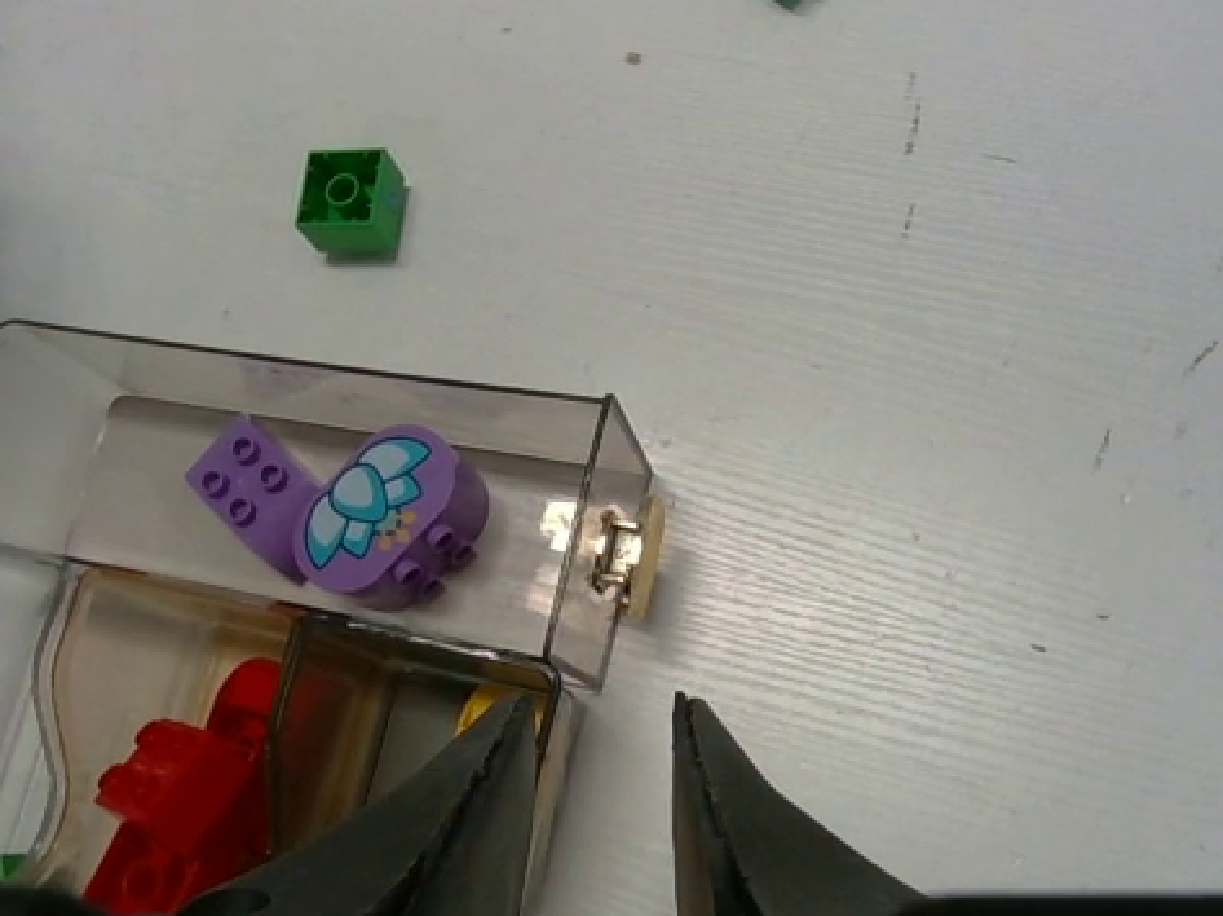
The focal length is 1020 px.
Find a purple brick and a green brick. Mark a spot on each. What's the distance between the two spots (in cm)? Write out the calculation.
Purple brick: at (249, 479), depth ≈ 35.9 cm
Green brick: at (352, 195), depth ≈ 38.7 cm
Difference across the image ≈ 11.7 cm
Depth difference = 38.7 - 35.9 = 2.8 cm
Straight-line distance = sqrt(difference across the image^2 + depth difference^2) = sqrt(11.7^2 + 2.8^2) = 12.0 cm
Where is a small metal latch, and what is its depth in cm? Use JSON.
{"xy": [624, 570], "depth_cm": 30.9}
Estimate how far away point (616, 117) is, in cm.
38.4
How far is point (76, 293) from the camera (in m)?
0.416
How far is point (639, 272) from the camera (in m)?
0.369
